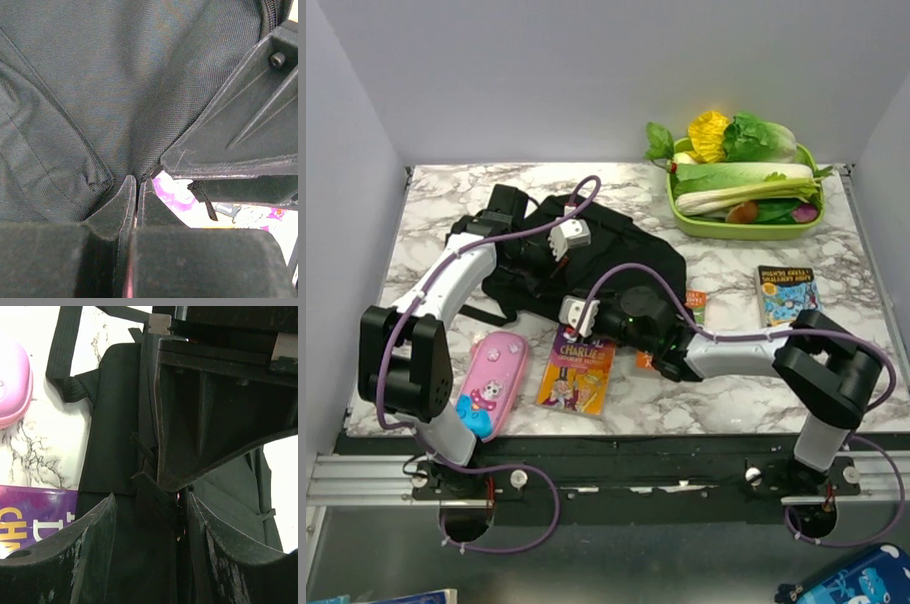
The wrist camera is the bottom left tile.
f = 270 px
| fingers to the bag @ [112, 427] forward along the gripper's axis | 12.3 centimetres |
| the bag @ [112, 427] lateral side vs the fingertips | Left |
